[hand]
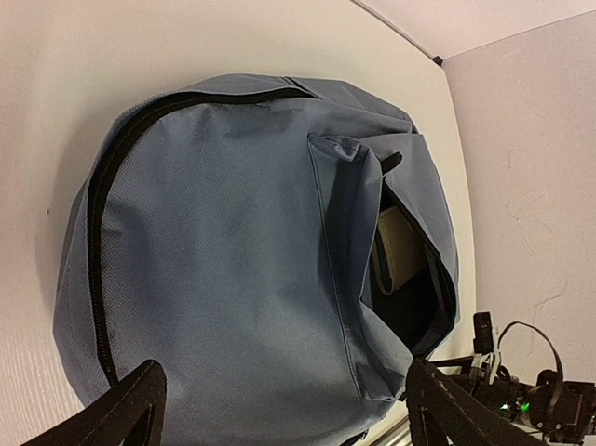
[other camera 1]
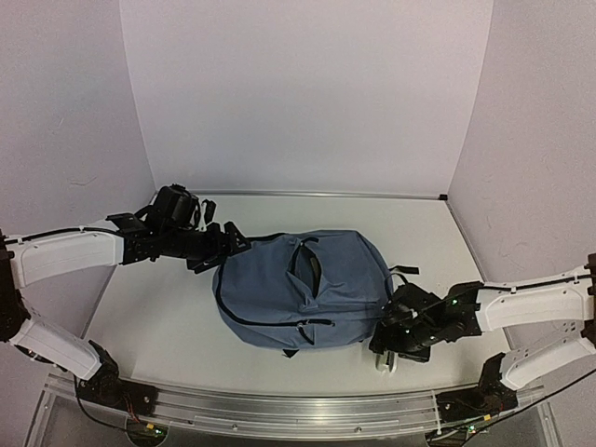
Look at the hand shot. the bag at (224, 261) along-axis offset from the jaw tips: 94 mm
